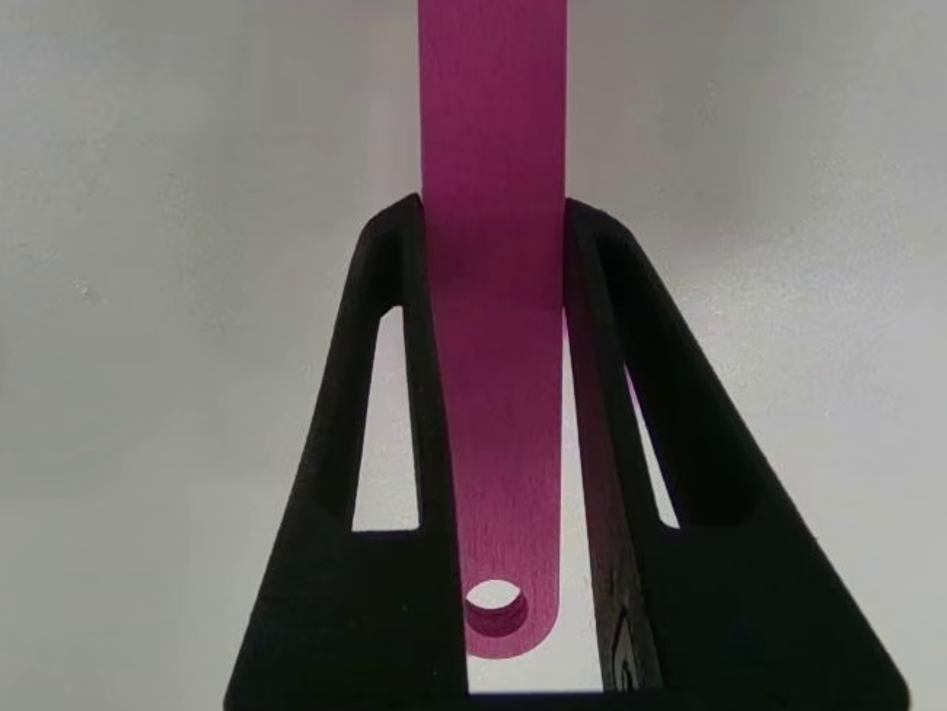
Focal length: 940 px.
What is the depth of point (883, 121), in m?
0.148
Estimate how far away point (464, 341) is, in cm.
12.2
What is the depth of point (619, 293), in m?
0.112
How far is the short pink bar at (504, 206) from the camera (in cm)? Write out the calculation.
True size ≈ 1.8 cm
Edge pixels: (421, 206), (566, 206)
Size in the image = 566 - 421 = 145 px
Depth = focal length * true size / size in the image = 940 * 1.8 / 145 = 11.7 cm
